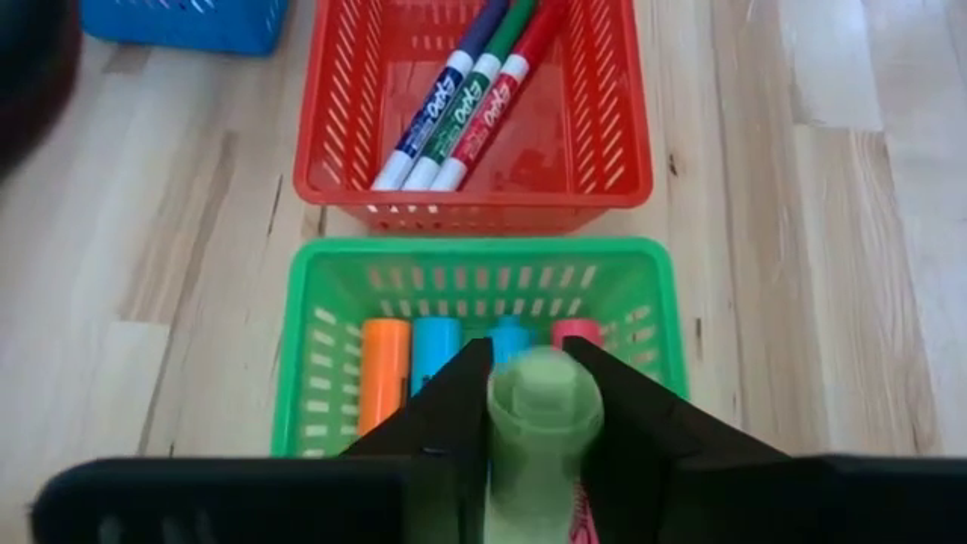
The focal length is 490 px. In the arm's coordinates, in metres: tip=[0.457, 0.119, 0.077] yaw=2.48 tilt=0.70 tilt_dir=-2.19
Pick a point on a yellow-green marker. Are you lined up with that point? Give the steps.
Yellow-green marker: pixel (538, 416)
Spot straight below the gripper: (522, 401)
Error right in the picture ≈ -0.001 m
Error up in the picture ≈ -0.013 m
Picture right, in the arm's axes = (cos(yaw), sin(yaw)) = (cos(2.48), sin(2.48)) = (-0.789, 0.614)
Picture up, in the arm's axes = (-sin(yaw), cos(yaw)) = (-0.614, -0.789)
Move = error right × picture right + error up × picture up = -0.001 × (-0.789, 0.614) + (-0.013) × (-0.614, -0.789) = (0.009, 0.010) m
New position = tip + move = (0.457, 0.119) + (0.009, 0.010) = (0.466, 0.129) m
Length of the move = √(0.009² + 0.010²) = 0.013 m
Lined up (within 0.02 m)? 0.013 < 0.02, so yes
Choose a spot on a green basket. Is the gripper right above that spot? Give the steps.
Green basket: pixel (325, 325)
Spot straight below the gripper: (522, 401)
Error right in the picture ≈ -0.064 m
Error up in the picture ≈ 0.020 m
Picture right, in the arm's axes = (cos(yaw), sin(yaw)) = (cos(2.48), sin(2.48)) = (-0.789, 0.614)
Picture up, in the arm's axes = (-sin(yaw), cos(yaw)) = (-0.614, -0.789)
Move = error right × picture right + error up × picture up = -0.064 × (-0.789, 0.614) + 0.020 × (-0.614, -0.789) = (0.038, -0.055) m
New position = tip + move = (0.457, 0.119) + (0.038, -0.055) = (0.495, 0.064) m
Length of the move = √(0.038² + (-0.055)²) = 0.067 m
Lined up (within 0.02 m)? 0.067 ≥ 0.02, so no
